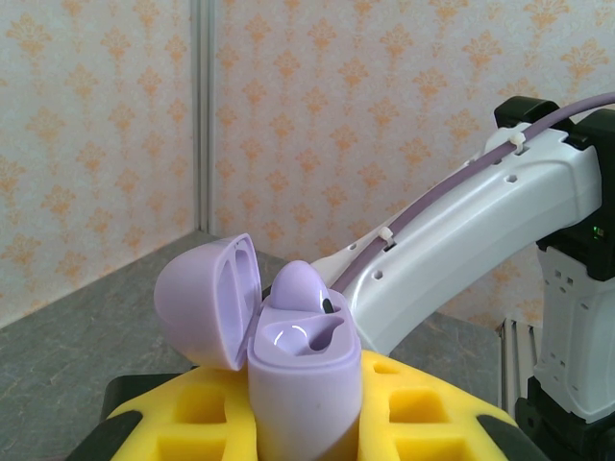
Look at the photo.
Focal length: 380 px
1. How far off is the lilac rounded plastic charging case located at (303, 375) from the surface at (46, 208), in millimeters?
702 mm.
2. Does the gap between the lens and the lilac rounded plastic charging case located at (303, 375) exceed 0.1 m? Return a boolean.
False
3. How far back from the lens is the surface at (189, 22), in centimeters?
77.2 cm.
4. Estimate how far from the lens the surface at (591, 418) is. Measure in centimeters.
36.0 cm.
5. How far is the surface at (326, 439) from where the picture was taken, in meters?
0.061 m.
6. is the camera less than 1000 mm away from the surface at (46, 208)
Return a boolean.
True
